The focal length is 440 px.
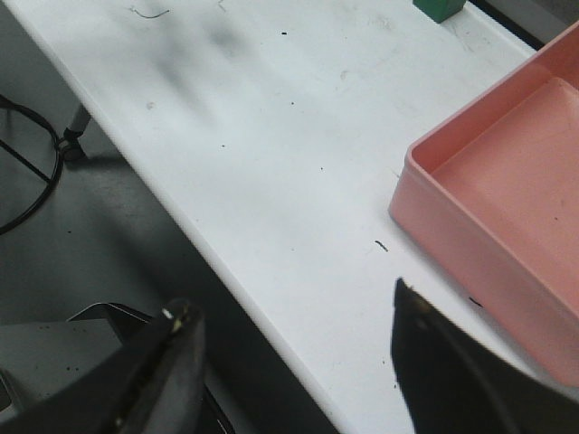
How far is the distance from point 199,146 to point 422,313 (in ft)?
1.310

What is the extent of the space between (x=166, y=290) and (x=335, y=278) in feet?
2.594

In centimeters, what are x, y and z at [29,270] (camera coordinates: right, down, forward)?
(-63.7, 15.9, 111.2)

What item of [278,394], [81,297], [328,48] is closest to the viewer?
[328,48]

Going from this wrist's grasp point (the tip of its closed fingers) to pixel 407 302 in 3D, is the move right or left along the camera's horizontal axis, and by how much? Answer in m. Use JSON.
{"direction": "right", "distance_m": 0.025}

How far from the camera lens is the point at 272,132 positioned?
0.483m

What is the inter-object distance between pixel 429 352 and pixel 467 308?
1.164ft

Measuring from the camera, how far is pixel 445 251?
15.74 inches

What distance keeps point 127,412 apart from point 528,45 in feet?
2.092

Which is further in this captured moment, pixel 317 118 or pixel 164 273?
pixel 164 273

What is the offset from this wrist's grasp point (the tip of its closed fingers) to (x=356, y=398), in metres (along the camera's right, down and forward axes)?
(0.055, 0.126, 0.253)

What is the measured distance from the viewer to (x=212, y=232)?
1.396 ft

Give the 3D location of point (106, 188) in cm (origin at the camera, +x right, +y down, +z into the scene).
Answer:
(-49.3, -4.9, 122.4)

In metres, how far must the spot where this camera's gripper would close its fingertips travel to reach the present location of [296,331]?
0.284

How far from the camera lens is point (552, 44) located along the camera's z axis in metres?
0.424

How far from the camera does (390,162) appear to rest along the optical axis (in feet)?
1.563

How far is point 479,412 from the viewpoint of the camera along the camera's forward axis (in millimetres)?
66

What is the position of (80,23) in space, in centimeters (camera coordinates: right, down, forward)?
(-24.4, -21.5, 53.0)

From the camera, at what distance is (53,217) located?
3.863ft

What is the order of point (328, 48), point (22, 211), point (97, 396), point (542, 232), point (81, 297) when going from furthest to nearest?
point (22, 211), point (81, 297), point (328, 48), point (542, 232), point (97, 396)

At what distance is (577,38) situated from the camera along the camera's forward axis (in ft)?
1.520

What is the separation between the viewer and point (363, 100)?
512mm

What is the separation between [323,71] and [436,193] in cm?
24.0

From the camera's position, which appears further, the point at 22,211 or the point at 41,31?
the point at 22,211

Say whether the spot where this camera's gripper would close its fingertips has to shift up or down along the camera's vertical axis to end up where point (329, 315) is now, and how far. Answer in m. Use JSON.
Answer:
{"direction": "down", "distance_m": 0.065}

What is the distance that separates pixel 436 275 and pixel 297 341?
0.481ft

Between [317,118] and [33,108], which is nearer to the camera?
[317,118]
